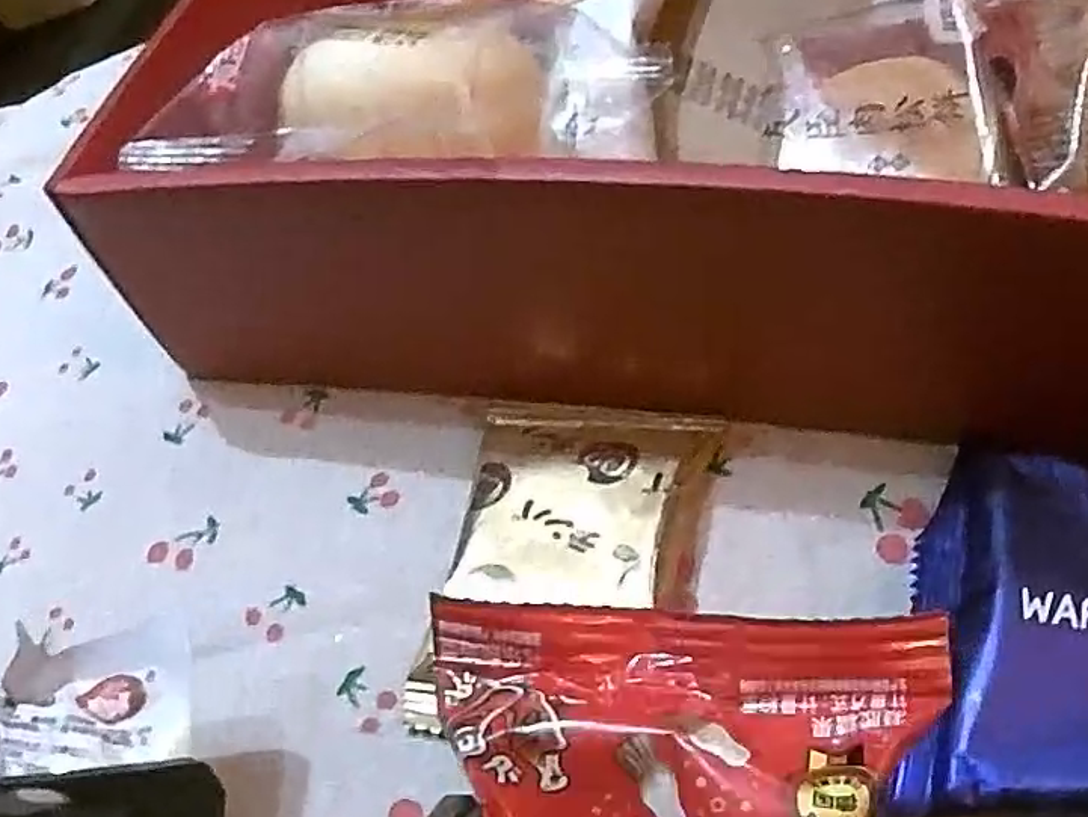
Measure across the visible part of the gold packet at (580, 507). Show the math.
Physical size: about 4.6 cm
Edge pixels: (469, 501), (698, 515)
Apparent size = sqrt((698 - 469)^2 + (515 - 501)^2) = 229 px
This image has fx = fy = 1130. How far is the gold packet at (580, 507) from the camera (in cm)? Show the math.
Distance = focal length * physical size / apparent size = 1130 * 4.6 / 229 = 22.7 cm
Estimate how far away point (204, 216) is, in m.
0.20
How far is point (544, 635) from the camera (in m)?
0.15
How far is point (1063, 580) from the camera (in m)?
0.19
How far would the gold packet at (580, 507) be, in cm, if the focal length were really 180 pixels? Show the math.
Distance = focal length * physical size / apparent size = 180 * 4.6 / 229 = 3.6 cm
